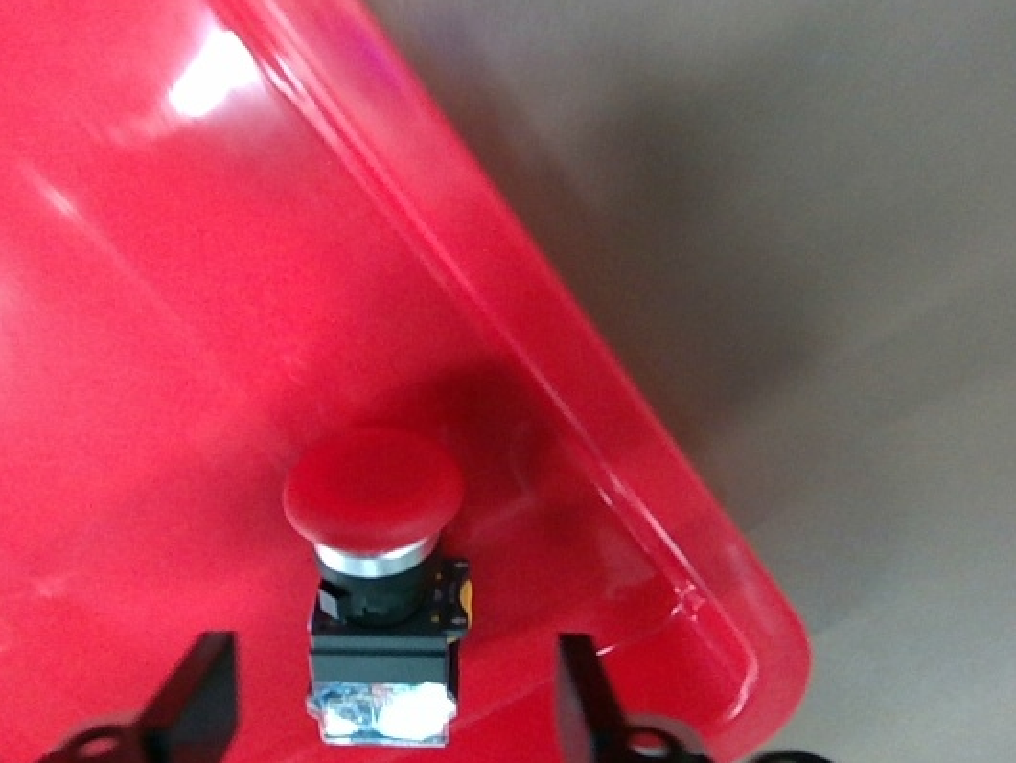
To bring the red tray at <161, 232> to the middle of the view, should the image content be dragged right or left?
right
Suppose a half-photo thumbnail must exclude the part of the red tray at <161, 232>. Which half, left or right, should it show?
right
